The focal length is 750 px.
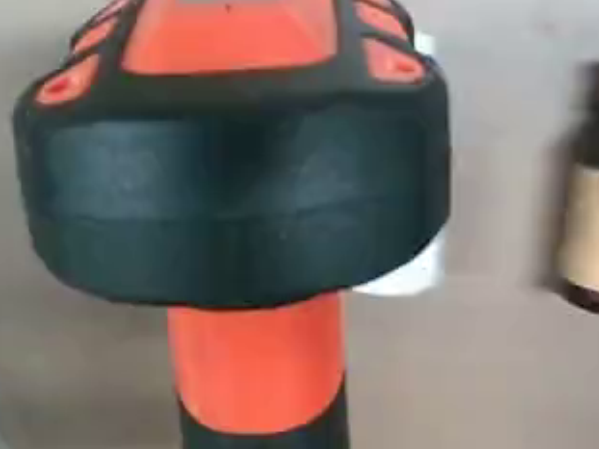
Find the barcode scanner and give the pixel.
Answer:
[255,367]

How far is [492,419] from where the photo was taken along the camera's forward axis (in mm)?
355

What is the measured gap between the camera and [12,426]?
0.370 meters

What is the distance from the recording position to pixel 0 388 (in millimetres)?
364

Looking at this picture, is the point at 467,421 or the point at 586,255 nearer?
the point at 586,255

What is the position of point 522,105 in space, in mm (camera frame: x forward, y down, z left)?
(310, -49, -93)

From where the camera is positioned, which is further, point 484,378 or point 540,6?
point 484,378

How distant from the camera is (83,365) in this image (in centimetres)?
35.8

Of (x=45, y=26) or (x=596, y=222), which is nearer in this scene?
(x=596, y=222)

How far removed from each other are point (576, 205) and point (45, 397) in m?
0.262

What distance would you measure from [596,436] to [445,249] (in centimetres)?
12.5

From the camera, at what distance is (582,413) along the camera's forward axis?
35.0 centimetres

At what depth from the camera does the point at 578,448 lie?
35.6cm

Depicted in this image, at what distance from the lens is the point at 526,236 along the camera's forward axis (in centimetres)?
32.7

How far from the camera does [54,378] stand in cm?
36.1

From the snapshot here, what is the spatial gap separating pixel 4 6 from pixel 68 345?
0.152m

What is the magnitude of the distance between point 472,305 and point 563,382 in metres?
0.061

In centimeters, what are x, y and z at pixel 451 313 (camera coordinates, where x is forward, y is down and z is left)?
(33.9, 4.1, -7.0)
